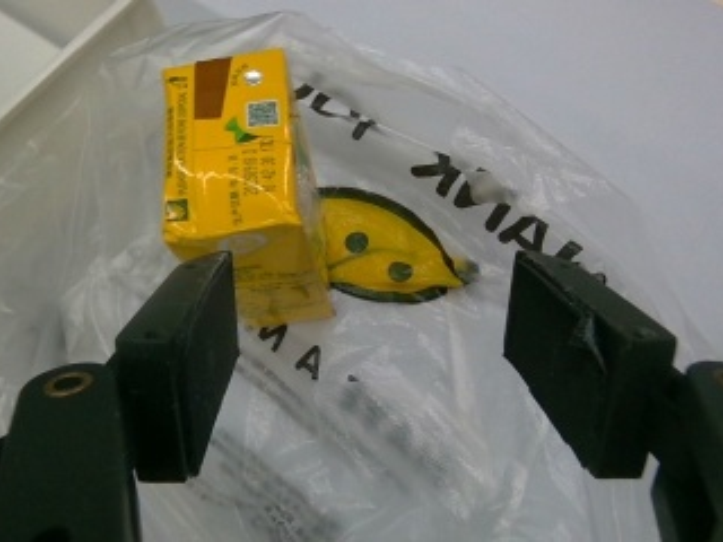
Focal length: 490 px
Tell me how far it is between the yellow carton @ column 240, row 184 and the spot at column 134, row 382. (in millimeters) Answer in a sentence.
I get 82 mm.
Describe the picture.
A small yellow carton and a clear plastic bag with black lettering and a yellow printed shape lie on a pale surface, with two dark gripper fingers in the foreground.
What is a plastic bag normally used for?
It is normally used for holding and carrying things.
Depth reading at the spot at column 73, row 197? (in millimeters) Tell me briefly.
213 mm, roughly.
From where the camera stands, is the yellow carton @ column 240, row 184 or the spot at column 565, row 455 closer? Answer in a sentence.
Pretty sure it's the yellow carton @ column 240, row 184.
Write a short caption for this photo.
A robot gripper reaches toward a yellow carton and a clear plastic bag.
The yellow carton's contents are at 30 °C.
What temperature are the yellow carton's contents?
The contents are at 30 °C.
